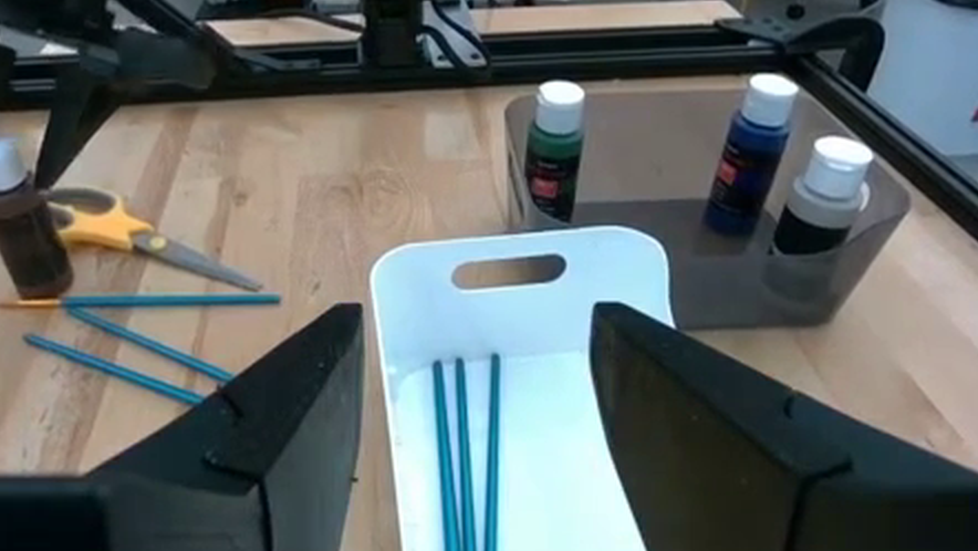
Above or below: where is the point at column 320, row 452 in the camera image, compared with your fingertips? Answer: Below.
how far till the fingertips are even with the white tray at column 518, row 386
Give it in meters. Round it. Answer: 0.22 m.
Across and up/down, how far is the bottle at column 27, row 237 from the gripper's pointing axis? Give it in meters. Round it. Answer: Left: 0.23 m, then down: 0.10 m.
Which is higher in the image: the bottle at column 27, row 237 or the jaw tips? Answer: The bottle at column 27, row 237.
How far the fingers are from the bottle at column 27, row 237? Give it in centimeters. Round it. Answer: 38 cm.
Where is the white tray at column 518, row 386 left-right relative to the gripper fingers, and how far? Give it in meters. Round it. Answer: Right: 0.05 m.
